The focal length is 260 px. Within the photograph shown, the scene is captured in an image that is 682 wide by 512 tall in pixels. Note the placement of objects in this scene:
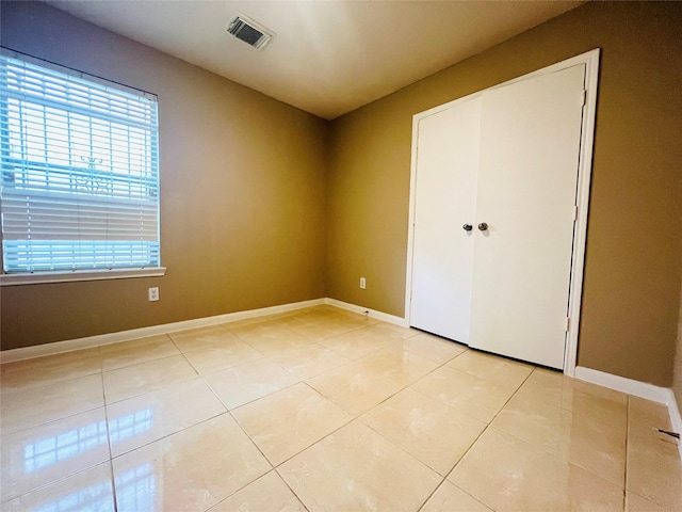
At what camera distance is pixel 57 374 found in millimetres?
1599

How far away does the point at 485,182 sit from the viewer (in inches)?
80.4

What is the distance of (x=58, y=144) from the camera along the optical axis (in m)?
1.84

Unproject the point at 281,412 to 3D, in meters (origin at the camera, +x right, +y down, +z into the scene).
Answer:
(-0.29, 0.78, 1.31)

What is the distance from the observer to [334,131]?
3398 mm

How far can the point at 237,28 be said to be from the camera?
75.5 inches

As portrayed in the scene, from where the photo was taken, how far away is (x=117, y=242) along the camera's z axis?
210 cm

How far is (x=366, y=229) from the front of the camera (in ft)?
10.0

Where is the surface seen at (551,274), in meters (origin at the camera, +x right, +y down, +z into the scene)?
(1.43, 0.13, 1.79)

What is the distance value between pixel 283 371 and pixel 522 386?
4.87 ft

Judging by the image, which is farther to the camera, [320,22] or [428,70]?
[428,70]

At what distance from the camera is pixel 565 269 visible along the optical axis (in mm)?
1738

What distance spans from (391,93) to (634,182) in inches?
82.4

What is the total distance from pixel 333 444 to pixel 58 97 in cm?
280

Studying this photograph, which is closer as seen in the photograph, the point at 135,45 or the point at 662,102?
the point at 662,102

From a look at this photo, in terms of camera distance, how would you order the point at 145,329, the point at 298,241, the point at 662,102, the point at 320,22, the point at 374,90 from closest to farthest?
the point at 662,102 → the point at 320,22 → the point at 145,329 → the point at 374,90 → the point at 298,241

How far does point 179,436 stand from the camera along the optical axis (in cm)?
113

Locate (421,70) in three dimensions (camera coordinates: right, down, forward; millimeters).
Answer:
(713, -1638, 2340)

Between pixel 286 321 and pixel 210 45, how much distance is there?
2523mm

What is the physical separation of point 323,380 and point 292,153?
2.52 m

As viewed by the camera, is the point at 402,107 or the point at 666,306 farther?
the point at 402,107

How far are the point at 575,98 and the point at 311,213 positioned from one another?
8.44 feet

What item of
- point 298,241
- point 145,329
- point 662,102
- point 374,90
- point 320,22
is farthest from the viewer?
point 298,241
